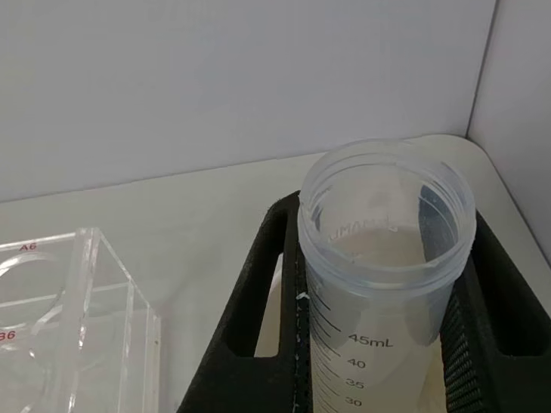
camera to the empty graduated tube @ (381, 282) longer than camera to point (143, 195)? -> No.
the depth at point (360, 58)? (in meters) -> 0.263 meters.
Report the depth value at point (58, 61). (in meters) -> 0.249 meters.
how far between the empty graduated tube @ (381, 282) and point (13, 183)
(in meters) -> 0.276 meters.
